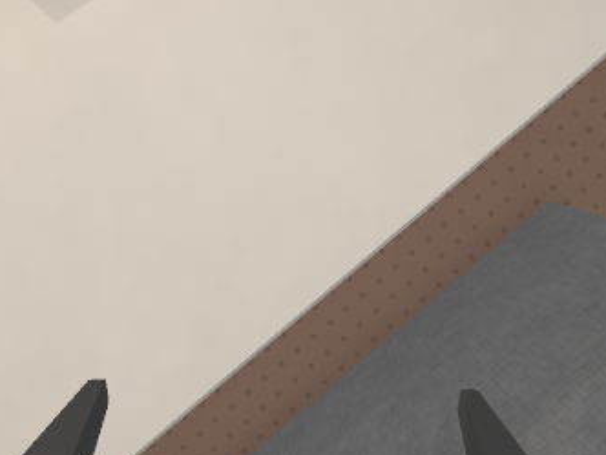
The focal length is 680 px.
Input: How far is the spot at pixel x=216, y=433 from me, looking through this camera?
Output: 0.998 metres
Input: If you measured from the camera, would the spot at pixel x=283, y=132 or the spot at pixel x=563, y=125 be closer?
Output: The spot at pixel x=283, y=132
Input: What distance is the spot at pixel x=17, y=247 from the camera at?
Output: 0.266 metres
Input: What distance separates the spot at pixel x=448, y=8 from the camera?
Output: 0.263 metres
